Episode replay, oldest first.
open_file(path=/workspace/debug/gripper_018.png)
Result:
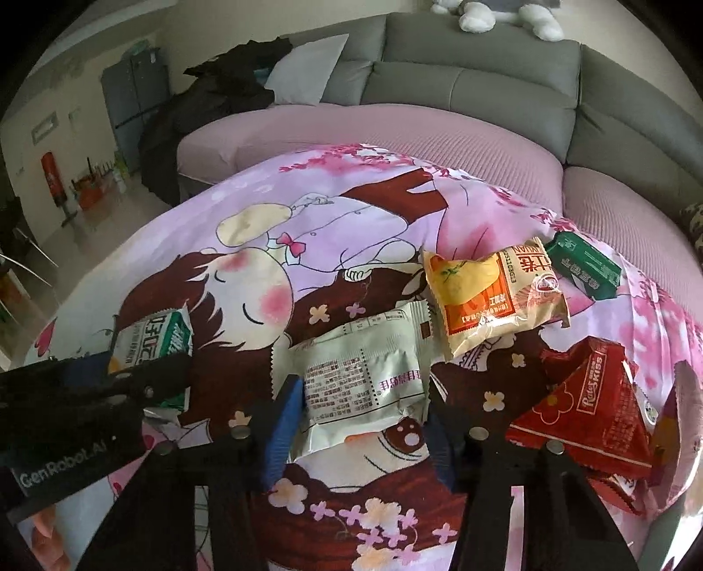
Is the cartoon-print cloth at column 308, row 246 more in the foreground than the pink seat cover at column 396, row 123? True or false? true
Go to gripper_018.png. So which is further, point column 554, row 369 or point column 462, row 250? point column 462, row 250
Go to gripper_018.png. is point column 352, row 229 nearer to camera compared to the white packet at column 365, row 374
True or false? false
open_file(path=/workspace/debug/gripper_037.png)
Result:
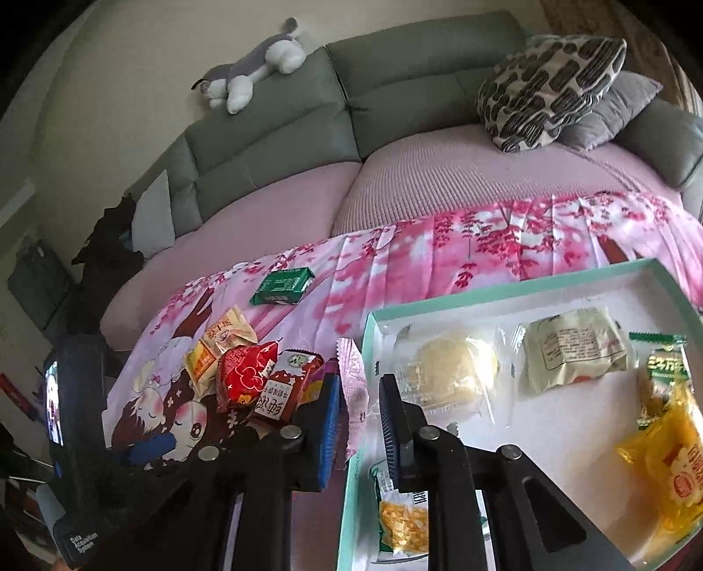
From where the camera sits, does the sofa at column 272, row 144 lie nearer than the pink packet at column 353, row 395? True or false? false
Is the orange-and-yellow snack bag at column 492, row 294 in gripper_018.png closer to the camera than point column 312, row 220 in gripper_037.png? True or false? true
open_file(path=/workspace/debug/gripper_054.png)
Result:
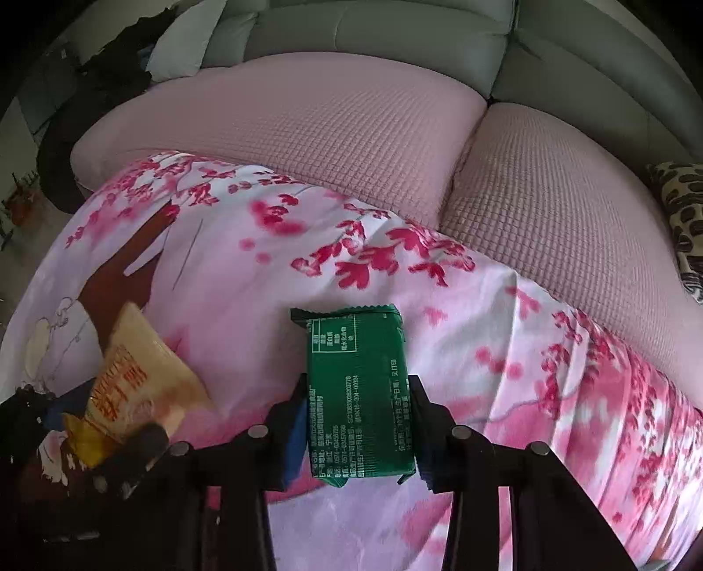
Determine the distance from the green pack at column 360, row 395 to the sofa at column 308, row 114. 31.8 cm
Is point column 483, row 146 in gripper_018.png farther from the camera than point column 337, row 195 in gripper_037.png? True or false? false
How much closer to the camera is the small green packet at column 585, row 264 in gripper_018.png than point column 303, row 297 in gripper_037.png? 16.1 cm
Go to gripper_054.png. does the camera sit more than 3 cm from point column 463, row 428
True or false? true
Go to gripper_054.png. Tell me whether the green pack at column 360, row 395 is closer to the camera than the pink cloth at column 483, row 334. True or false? true
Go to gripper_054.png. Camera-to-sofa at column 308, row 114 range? 26.0 cm
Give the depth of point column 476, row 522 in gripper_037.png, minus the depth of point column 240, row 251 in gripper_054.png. -10.7 cm
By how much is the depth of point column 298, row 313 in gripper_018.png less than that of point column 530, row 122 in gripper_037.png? 17.1 cm
